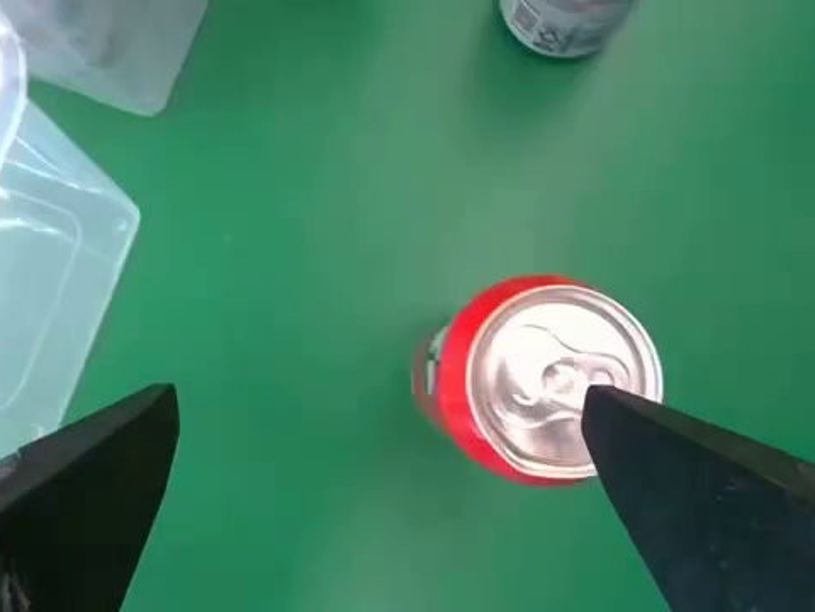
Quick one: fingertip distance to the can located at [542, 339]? Roughly 72 mm.
